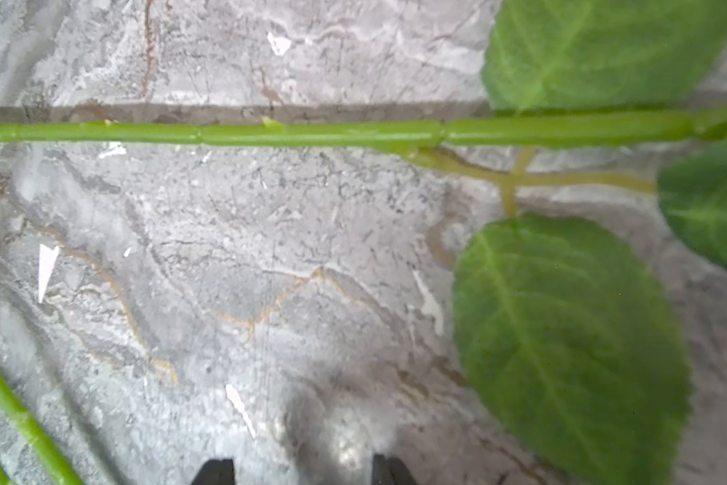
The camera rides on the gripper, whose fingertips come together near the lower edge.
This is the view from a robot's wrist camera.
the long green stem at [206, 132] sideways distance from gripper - Left 26 millimeters.
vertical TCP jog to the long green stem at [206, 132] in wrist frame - Up 59 millimeters.
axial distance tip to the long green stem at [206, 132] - 44 millimeters.
